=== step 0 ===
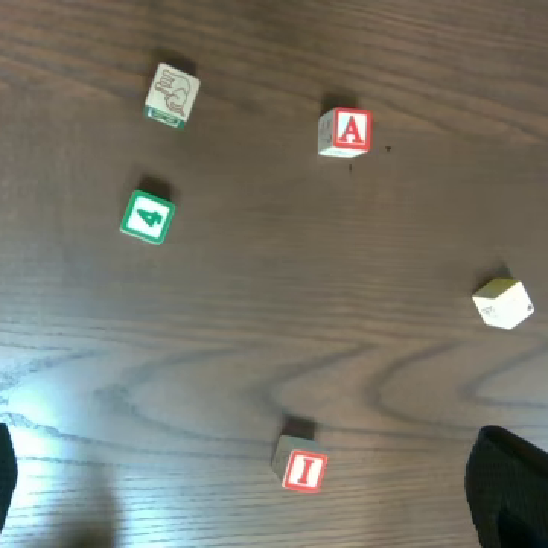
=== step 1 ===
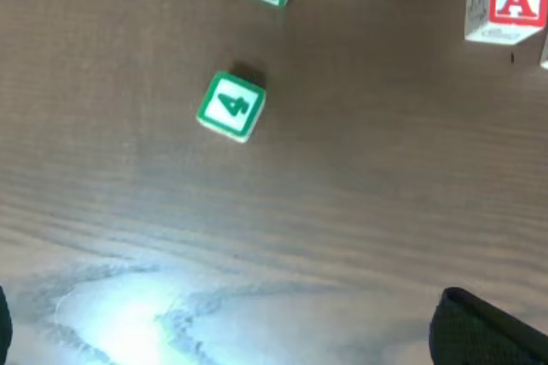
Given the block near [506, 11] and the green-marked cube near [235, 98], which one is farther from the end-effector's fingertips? the block
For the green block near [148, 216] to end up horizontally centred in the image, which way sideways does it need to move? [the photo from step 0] right
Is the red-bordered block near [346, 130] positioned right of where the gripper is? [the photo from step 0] yes
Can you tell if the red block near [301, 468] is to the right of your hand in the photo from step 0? yes
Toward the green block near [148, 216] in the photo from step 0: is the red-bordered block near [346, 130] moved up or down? down
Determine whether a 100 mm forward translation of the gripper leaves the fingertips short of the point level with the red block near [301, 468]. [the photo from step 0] yes
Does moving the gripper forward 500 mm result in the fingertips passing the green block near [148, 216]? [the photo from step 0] yes
